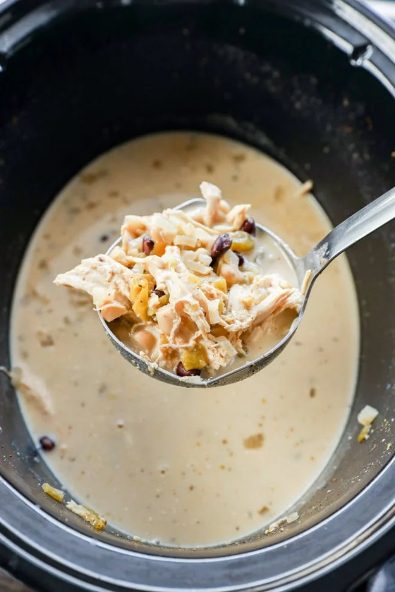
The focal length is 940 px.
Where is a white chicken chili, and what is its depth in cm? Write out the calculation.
Pixel: (151, 419)
Edge pixels: (145, 138), (208, 545)
Span in the image = √((208 − 145)² + (545 − 138)²) = 412 px
Actual span ≈ 23.0 cm
Depth = focal length × actual span ÷ span in the image = 940 × 23.0 ÷ 412 = 52.5 cm
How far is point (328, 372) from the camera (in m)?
0.533
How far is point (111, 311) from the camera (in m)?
0.456
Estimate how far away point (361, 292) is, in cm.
55.2
